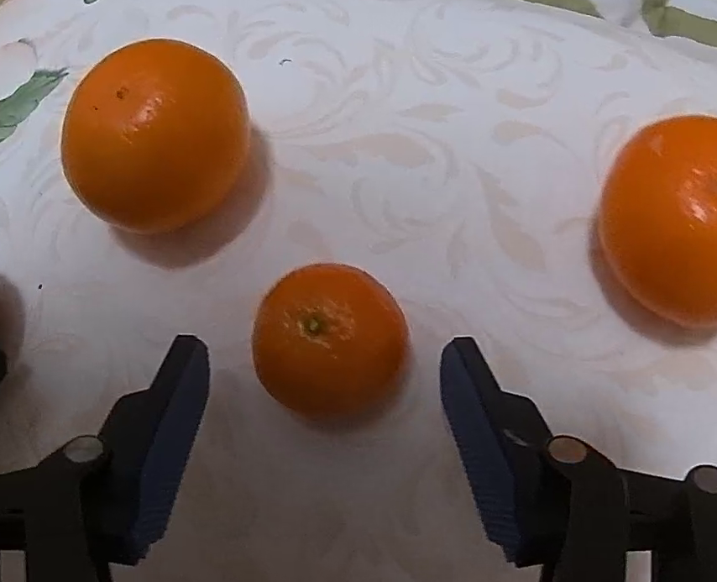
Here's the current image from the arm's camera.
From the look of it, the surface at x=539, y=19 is 18 cm from the camera.
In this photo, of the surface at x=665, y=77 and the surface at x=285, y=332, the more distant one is the surface at x=665, y=77.
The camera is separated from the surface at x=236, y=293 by 15 cm.
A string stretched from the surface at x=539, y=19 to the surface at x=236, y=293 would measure 16 cm.
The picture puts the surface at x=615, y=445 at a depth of 12 cm.
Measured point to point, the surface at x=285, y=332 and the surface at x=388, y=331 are 2 cm apart.
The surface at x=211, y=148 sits 13 cm from the camera.
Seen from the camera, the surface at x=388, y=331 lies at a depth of 11 cm.
